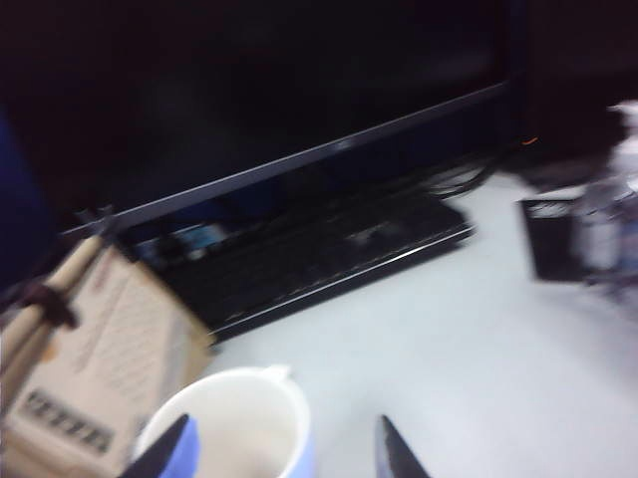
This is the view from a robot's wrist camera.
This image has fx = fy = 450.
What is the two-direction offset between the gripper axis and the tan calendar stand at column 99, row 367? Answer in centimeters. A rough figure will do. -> left: 15 centimeters; down: 14 centimeters
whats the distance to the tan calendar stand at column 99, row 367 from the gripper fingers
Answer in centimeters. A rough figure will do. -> about 26 centimeters
